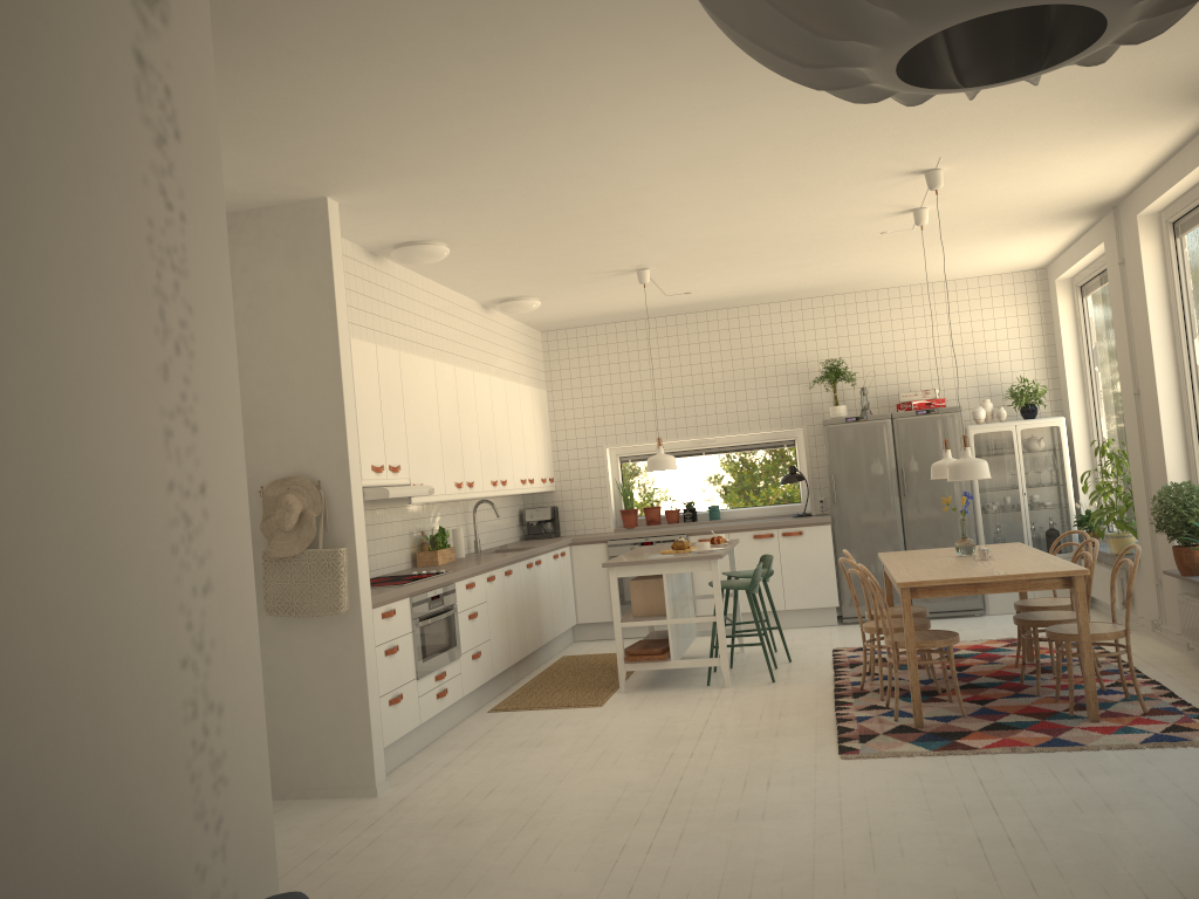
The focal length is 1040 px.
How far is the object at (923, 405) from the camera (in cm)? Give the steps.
Edge pixels: (895, 407), (945, 403)
Real size ~ 43.2 cm
Size in pixels = sqrt((945 - 895)**2 + (407 - 403)**2) = 50 px
Distance from the camera = focal length * real size / size in pixels = 1040 * 43.2 / 50 = 898.6 cm
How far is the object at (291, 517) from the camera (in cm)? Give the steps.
Edge pixels: (291, 476), (291, 556)
Real size ~ 38.4 cm
Size in pixels = 556 - 476 = 80 px
Distance from the camera = focal length * real size / size in pixels = 1040 * 38.4 / 80 = 499.2 cm
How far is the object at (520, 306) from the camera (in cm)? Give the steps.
Edge pixels: (494, 306), (541, 304)
Real size ~ 37.3 cm
Size in pixels = sqrt((541 - 494)**2 + (306 - 304)**2) = 47 px
Distance from the camera = focal length * real size / size in pixels = 1040 * 37.3 / 47 = 825.4 cm
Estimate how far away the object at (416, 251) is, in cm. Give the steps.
Edge pixels: (390, 253), (449, 253)
Real size ~ 35.3 cm
Size in pixels = 449 - 390 = 59 px
Distance from the camera = focal length * real size / size in pixels = 1040 * 35.3 / 59 = 622.2 cm
